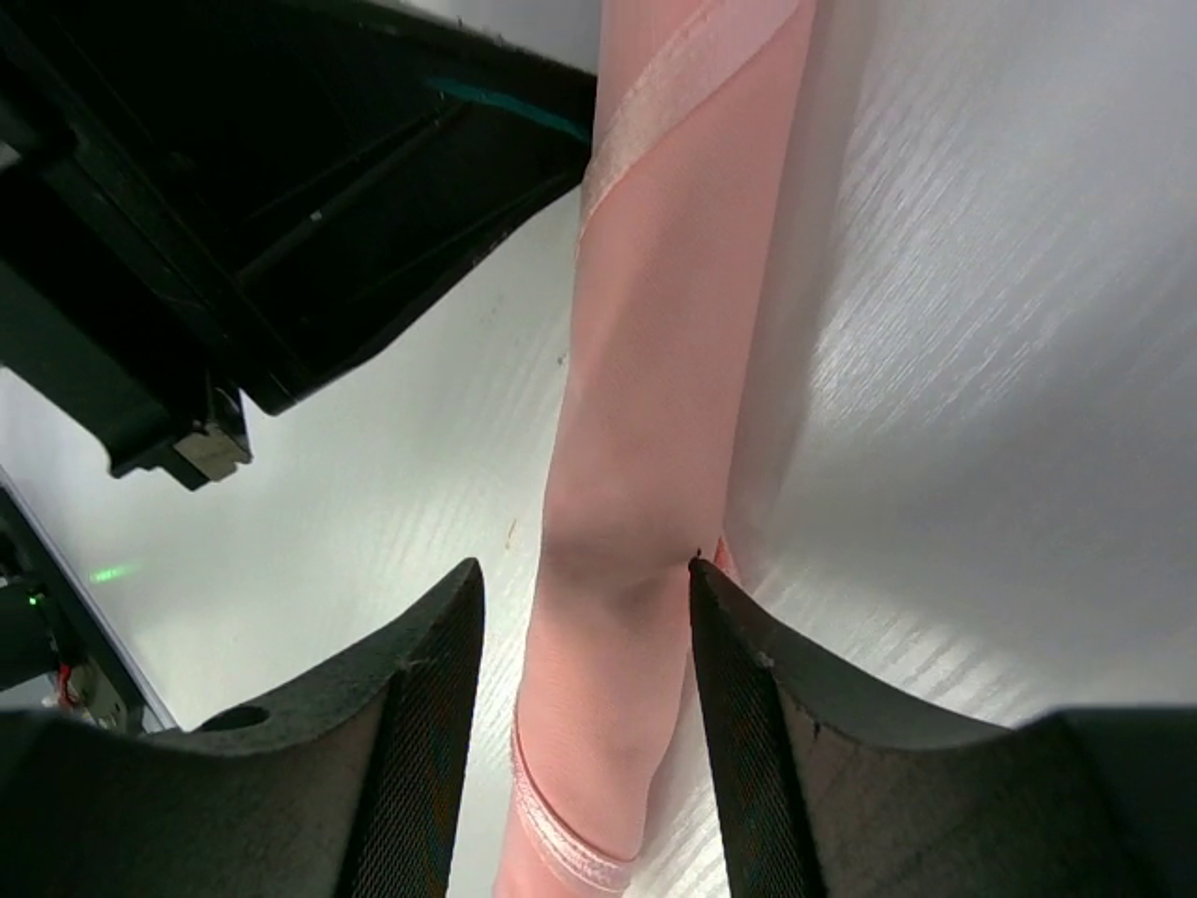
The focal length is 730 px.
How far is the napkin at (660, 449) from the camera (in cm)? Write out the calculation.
Real span ≈ 3.5 cm
Edge pixels: (556, 436), (729, 458)
Span in pixels = sqrt((729 - 556)^2 + (458 - 436)^2) = 174 px
Distance = focal length * real span / span in pixels = 730 * 3.5 / 174 = 14.7 cm
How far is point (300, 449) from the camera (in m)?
0.26
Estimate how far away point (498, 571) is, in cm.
21.5
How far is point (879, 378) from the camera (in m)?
0.14
